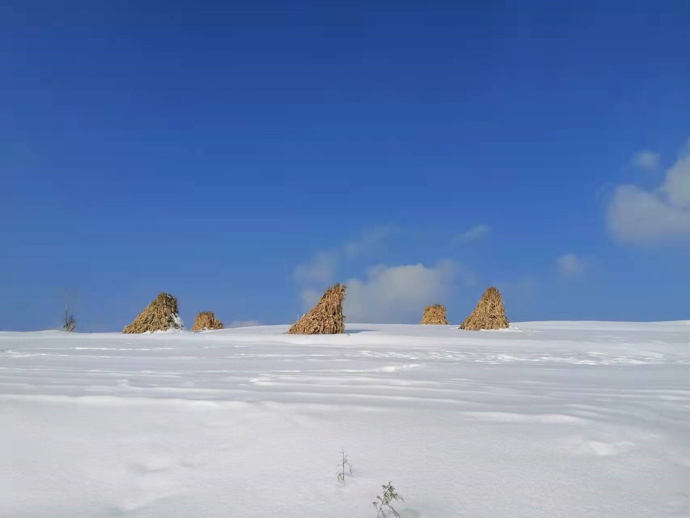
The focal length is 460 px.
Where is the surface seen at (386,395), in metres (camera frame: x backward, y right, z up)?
(-2.94, 0.27, -0.86)

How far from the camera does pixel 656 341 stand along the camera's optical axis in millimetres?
8867

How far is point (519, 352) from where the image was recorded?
6734mm

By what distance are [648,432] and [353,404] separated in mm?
1476

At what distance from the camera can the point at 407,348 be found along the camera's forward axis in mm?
7422

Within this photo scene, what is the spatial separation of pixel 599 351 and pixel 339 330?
5298 millimetres

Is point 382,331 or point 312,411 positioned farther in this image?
point 382,331

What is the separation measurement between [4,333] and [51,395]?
10093 millimetres

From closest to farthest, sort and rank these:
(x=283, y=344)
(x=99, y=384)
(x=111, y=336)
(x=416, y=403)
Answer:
(x=416, y=403), (x=99, y=384), (x=283, y=344), (x=111, y=336)

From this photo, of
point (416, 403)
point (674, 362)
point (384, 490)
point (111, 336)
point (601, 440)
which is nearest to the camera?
point (384, 490)

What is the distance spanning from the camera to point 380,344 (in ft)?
26.9

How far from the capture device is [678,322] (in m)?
16.2

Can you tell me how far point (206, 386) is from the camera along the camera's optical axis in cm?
311

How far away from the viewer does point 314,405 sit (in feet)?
8.38

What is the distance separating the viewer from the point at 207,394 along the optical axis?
281cm

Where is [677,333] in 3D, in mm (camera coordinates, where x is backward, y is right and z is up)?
(-11555, 8311, -1851)

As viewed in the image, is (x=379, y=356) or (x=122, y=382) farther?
(x=379, y=356)

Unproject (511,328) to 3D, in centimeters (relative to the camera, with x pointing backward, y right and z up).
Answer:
(-1259, 455, -190)

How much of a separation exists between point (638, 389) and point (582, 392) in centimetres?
57

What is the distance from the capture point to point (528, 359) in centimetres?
577

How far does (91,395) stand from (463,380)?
2599 millimetres

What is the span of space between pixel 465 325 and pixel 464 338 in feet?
13.6

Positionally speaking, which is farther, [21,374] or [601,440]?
[21,374]
